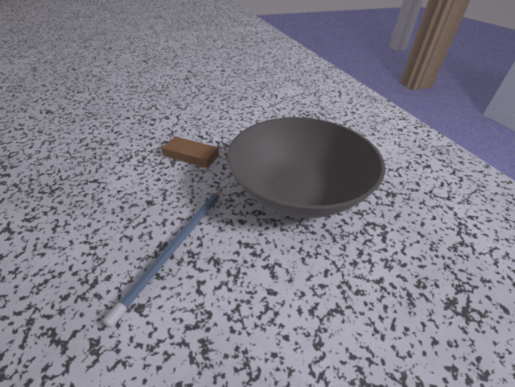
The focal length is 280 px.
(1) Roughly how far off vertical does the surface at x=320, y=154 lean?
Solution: 45 degrees
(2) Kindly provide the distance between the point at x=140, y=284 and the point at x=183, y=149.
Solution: 16 cm
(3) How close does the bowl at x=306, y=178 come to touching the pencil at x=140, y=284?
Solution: 3 cm
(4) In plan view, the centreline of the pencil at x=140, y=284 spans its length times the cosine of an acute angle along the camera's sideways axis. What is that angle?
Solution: 65 degrees
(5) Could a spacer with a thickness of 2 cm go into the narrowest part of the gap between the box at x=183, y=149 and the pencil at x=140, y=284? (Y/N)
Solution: Y
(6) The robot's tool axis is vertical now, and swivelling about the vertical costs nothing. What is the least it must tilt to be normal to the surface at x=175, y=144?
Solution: 0 degrees
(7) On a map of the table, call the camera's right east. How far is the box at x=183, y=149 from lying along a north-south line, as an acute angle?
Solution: 68 degrees
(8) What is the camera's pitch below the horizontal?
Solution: 42 degrees
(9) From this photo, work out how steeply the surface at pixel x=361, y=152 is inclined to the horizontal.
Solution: 64 degrees
